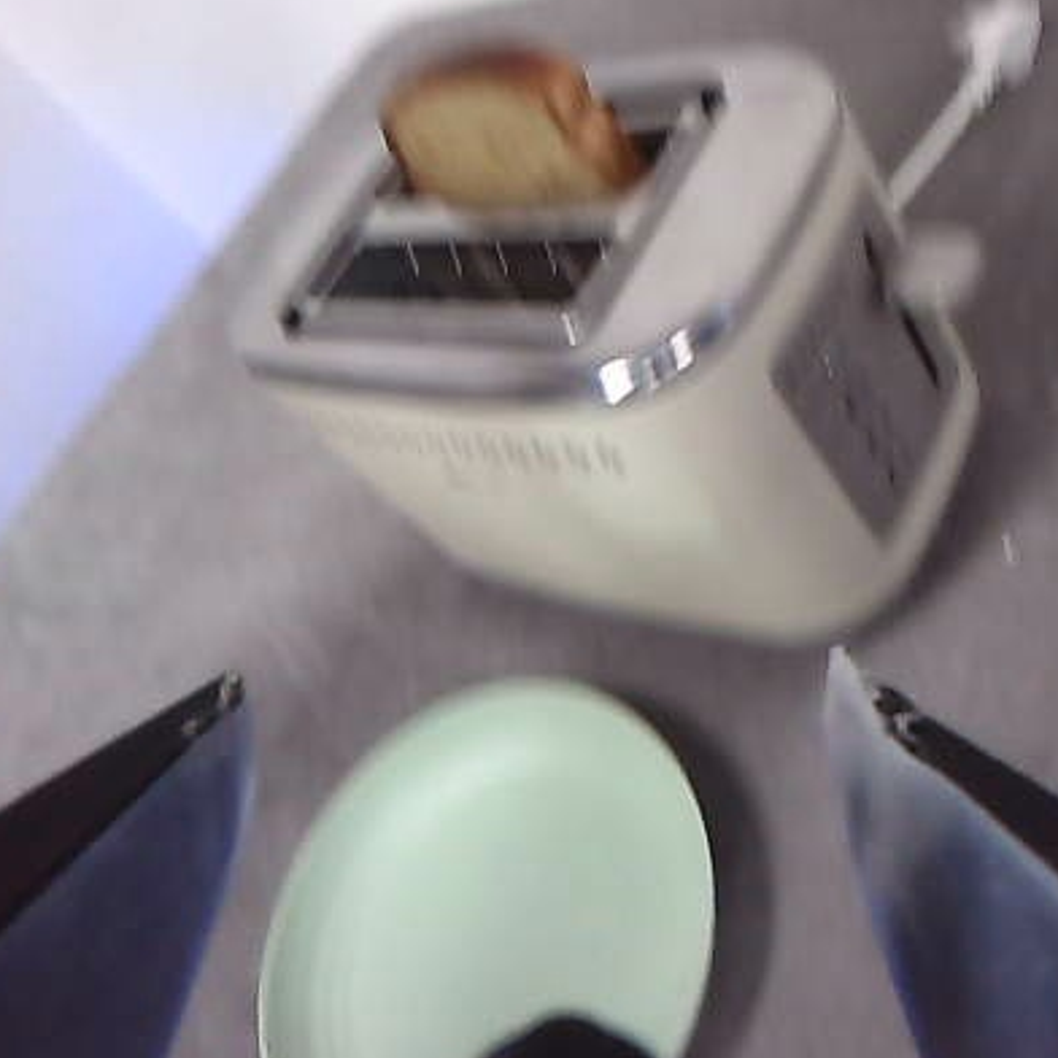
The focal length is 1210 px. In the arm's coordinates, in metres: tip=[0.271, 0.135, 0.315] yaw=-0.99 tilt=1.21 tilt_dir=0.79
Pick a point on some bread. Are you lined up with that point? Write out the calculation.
Bread: at (492, 130)
Spot straight below the gripper: below the image
Error right in the image ≈ -0.071 m
Error up in the image ≈ 0.326 m
Image right, in the arm's axes = (cos(yaw), sin(yaw)) = (cos(-0.99), sin(-0.99)) = (0.549, -0.836)
Image up, in the arm's axes = (-sin(yaw), cos(yaw)) = (0.836, 0.549)
Move = error right × image right + error up × image up = -0.071 × (0.549, -0.836) + 0.326 × (0.836, 0.549) = (0.234, 0.238) m
Goal = tip + move = (0.271, 0.135) + (0.234, 0.238) = (0.505, 0.373) m
Distance to move = √(0.234² + 0.238²) = 0.334 m
Lined up (within 0.02 m)? 0.334 ≥ 0.02, so no
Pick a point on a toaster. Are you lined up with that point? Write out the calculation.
Toaster: at (667, 400)
Spot straight below the gripper: below the image
Error right in the image ≈ -0.028 m
Error up in the image ≈ 0.198 m
Image right, in the arm's axes = (cos(yaw), sin(yaw)) = (cos(-0.99), sin(-0.99)) = (0.549, -0.836)
Image up, in the arm's axes = (-sin(yaw), cos(yaw)) = (0.836, 0.549)
Move = error right × image right + error up × image up = -0.028 × (0.549, -0.836) + 0.198 × (0.836, 0.549) = (0.150, 0.132) m
Goal = tip + move = (0.271, 0.135) + (0.150, 0.132) = (0.421, 0.267) m
Distance to move = √(0.150² + 0.132²) = 0.200 m
Lined up (within 0.02 m)? 0.200 ≥ 0.02, so no
